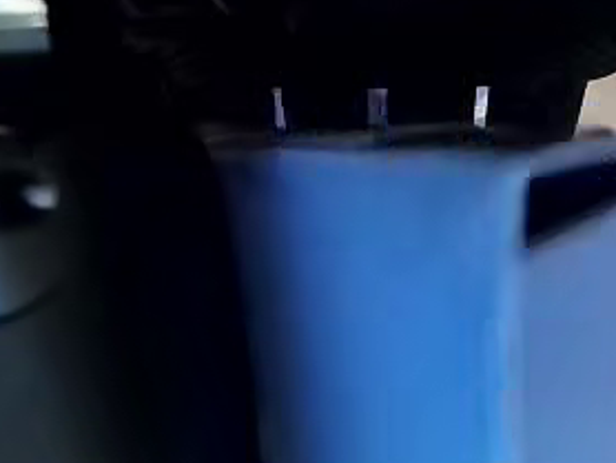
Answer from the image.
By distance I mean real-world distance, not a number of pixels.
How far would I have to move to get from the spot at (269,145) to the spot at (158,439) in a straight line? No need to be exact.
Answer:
3 cm
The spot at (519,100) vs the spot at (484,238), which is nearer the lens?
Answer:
The spot at (484,238)
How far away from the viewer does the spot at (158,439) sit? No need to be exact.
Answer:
6 cm
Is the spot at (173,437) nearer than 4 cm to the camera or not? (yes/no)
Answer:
No
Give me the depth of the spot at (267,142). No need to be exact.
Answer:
7 cm
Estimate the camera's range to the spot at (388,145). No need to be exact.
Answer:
6 cm
